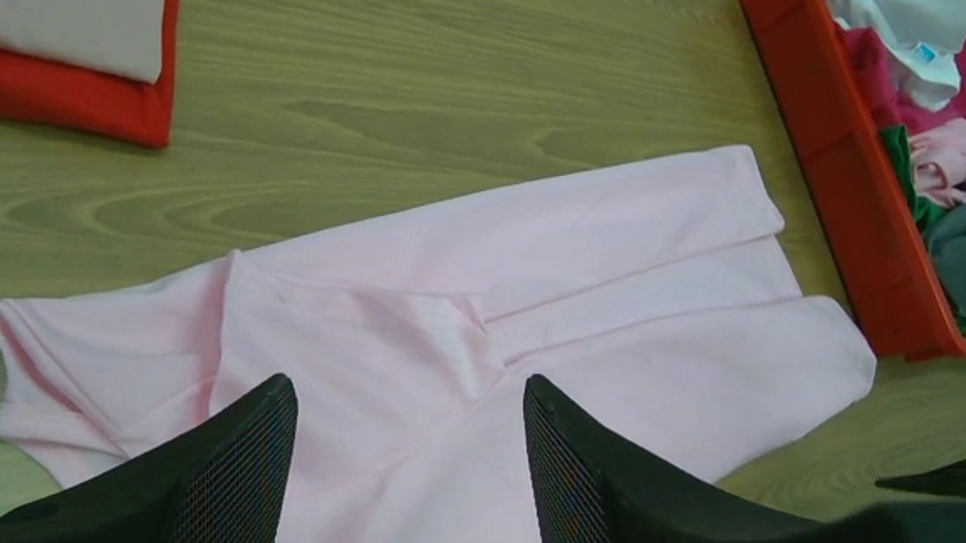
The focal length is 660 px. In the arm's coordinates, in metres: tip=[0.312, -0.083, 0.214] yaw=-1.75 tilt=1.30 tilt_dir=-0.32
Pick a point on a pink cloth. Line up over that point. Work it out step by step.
Pink cloth: pixel (636, 284)
Going straight down, the gripper lands at: (232, 489)
Gap right in the picture ≈ 0.270 m
Gap up in the picture ≈ 0.160 m
Picture right, in the arm's axes = (cos(yaw), sin(yaw)) = (cos(-1.75), sin(-1.75)) = (-0.178, -0.984)
Picture up, in the arm's axes = (-sin(yaw), cos(yaw)) = (0.984, -0.178)
Move = gap right · picture right + gap up · picture up = 0.270 · (-0.178, -0.984) + 0.160 · (0.984, -0.178) = (0.109, -0.294) m
Goal = tip + move = (0.312, -0.083) + (0.109, -0.294) = (0.421, -0.377) m
Distance to move = √(0.109² + (-0.294)²) = 0.314 m
Lined up already (within 0.02 m)? 0.314 ≥ 0.02, so no
